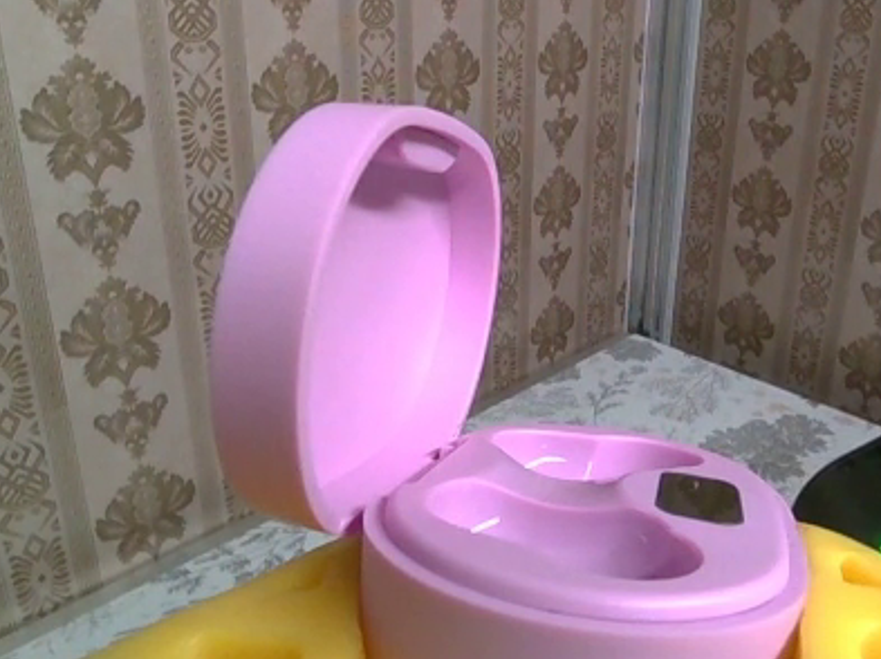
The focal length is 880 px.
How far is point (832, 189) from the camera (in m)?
0.832
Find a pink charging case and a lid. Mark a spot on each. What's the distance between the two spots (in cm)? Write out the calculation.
Pink charging case: at (583, 595), depth ≈ 6.4 cm
Lid: at (364, 254), depth ≈ 9.1 cm
Difference across the image ≈ 3.4 cm
Depth difference = 9.1 − 6.4 = 2.7 cm
Straight-line distance = √(difference across the image² + depth difference²) = √(3.4² + 2.7²) = 4.3 cm
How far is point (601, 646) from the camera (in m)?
0.062
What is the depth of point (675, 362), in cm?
89.4
